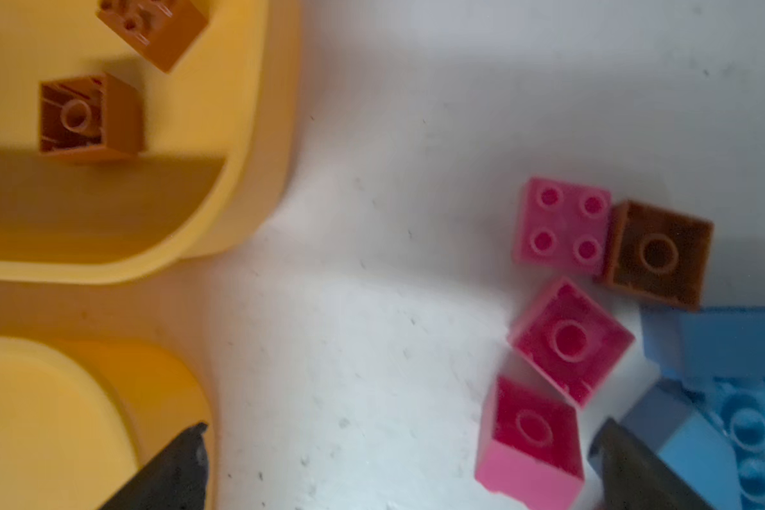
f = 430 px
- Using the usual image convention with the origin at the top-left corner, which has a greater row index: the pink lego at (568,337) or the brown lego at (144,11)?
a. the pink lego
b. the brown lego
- a
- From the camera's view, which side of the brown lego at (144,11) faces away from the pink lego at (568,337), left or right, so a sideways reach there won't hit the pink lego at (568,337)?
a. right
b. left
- b
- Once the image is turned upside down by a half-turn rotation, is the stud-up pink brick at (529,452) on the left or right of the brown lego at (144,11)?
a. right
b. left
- b
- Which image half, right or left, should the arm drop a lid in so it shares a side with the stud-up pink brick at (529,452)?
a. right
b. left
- a
